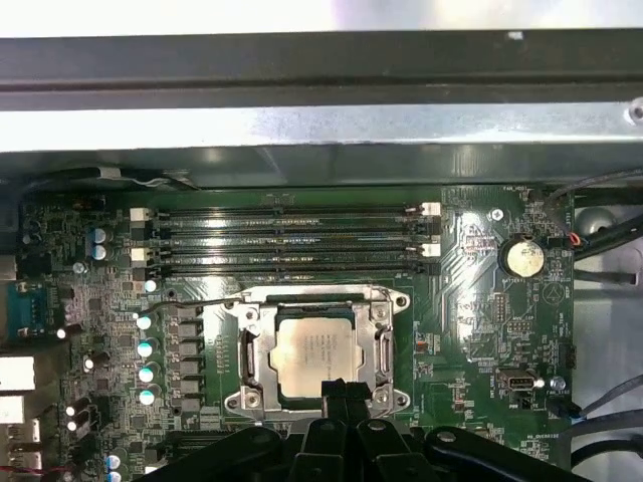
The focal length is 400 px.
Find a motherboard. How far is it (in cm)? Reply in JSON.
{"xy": [202, 311], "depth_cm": 22.2}
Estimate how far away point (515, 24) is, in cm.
6.6
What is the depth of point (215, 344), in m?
0.223
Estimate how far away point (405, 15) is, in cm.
6.5
